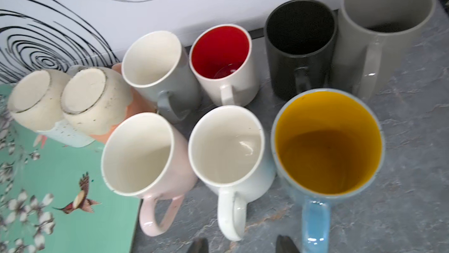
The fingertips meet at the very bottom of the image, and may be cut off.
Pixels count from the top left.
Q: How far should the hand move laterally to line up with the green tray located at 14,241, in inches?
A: The lateral move that lines the hand up with the green tray located at 14,241 is 13.5in to the left.
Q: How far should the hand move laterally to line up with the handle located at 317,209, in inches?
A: The lateral move that lines the hand up with the handle located at 317,209 is 2.2in to the right.
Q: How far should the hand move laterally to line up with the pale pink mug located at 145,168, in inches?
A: The lateral move that lines the hand up with the pale pink mug located at 145,168 is 4.9in to the left.
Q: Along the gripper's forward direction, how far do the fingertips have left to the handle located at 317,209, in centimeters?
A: Only counting the approach direction, the handle located at 317,209 is forward of the fingertip plane by 5.5cm.
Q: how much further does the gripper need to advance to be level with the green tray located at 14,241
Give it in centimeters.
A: To be level with the green tray located at 14,241, the gripper must still advance 14.7cm.
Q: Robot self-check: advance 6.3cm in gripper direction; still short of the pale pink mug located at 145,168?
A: yes
